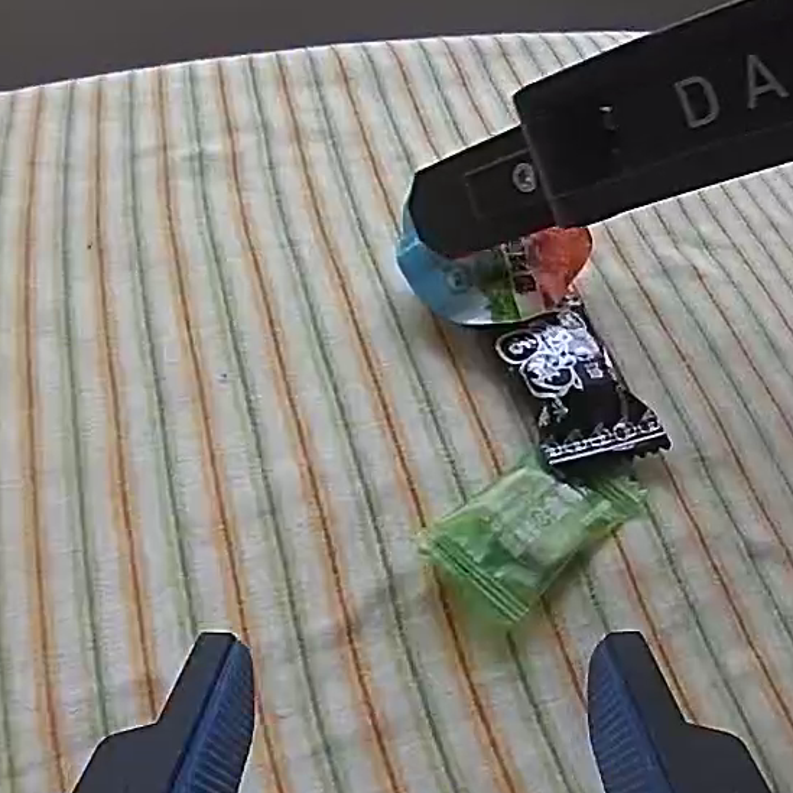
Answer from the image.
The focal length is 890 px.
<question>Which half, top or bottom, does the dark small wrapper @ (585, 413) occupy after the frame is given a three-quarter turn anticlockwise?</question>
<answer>bottom</answer>
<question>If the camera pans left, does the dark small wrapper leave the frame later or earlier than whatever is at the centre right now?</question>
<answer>earlier</answer>
